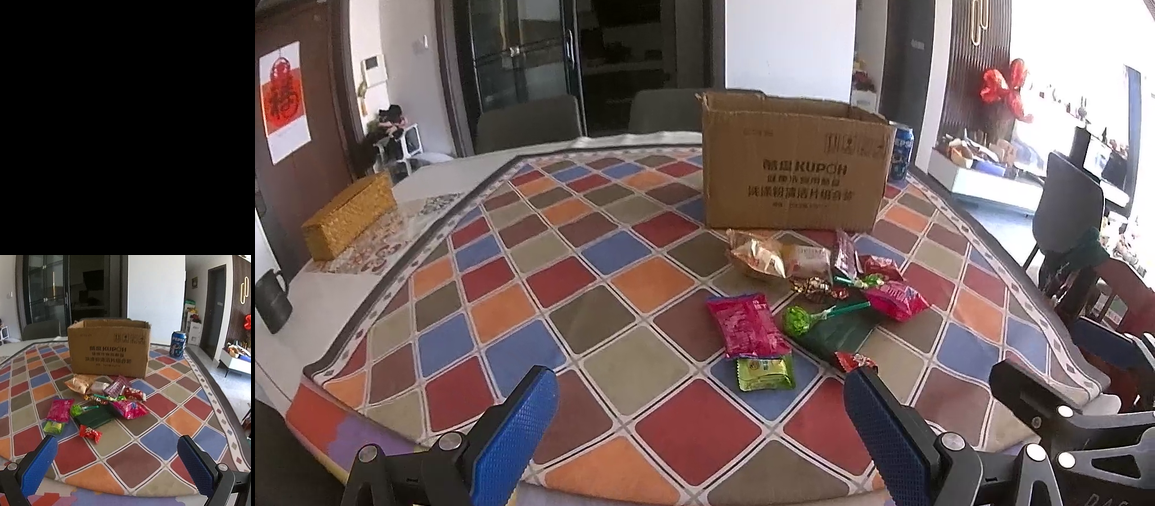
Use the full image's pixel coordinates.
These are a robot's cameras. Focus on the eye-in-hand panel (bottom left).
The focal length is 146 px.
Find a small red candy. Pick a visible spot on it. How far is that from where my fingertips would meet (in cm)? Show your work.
Where the fingertips would meet: at (118, 432), depth ≈ 12.9 cm
Small red candy: at (90, 433), depth ≈ 24.3 cm
Forward = object depth - fingertip depth = 24.3 - 12.9 = 11.4 cm
Right of the fingertips ≈ -4.8 cm
Down from the fingertips ≈ 3.5 cm
Distance = √(forward² + right² + down²) = √(11.4² + (-4.8)² + 3.5²) = 12.9 cm
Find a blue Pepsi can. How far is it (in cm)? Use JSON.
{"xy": [177, 344], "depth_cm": 53.4}
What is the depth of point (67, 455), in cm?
22.3
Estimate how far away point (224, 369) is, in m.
2.149
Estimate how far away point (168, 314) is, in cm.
131.6
